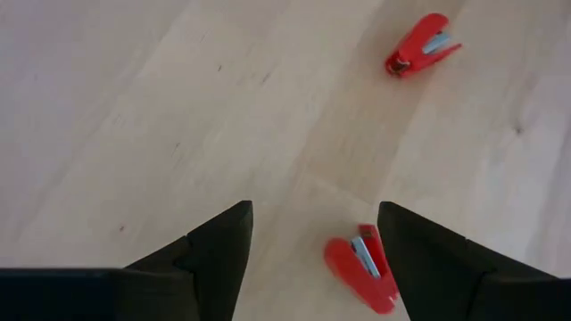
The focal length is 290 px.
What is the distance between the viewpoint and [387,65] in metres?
0.169

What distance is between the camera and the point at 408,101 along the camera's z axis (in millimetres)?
170

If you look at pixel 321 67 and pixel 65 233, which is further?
pixel 321 67

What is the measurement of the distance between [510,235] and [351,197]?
100 mm

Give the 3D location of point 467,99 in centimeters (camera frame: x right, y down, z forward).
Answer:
(11.0, -3.9, 17.6)

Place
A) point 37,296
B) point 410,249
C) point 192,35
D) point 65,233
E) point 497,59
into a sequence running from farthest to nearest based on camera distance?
point 497,59
point 192,35
point 65,233
point 410,249
point 37,296

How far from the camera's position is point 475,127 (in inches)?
6.84

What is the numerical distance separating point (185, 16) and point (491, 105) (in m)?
0.190

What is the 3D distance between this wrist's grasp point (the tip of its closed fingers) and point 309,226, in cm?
4.2

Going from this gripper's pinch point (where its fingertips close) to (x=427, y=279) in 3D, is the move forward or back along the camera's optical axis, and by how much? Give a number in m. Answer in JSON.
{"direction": "back", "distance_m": 0.035}

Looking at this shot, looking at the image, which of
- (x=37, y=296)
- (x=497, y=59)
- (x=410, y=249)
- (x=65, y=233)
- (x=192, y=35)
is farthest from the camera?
(x=497, y=59)

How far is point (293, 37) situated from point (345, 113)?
0.173 feet

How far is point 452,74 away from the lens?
177 millimetres

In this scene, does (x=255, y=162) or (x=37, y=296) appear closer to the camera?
(x=37, y=296)

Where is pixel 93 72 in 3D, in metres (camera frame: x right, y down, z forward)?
(-0.099, -0.046, 0.145)

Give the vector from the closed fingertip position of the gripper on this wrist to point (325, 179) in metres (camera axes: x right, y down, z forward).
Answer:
(0.010, -0.010, 0.045)

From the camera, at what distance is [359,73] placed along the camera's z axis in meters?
0.168

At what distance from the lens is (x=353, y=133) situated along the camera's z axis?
0.161m

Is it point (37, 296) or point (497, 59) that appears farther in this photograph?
point (497, 59)

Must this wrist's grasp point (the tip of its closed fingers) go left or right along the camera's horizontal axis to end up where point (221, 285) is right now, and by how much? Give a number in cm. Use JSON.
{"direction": "left", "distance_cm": 2.7}

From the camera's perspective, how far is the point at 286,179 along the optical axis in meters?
0.151

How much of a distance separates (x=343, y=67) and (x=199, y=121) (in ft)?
0.285

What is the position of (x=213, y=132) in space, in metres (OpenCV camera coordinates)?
(-0.039, -0.016, 0.149)

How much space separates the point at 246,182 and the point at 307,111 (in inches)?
2.00

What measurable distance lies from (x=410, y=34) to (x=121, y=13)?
15.7 centimetres

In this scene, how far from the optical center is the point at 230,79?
6.11 inches

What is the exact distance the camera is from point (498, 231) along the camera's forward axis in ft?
0.543
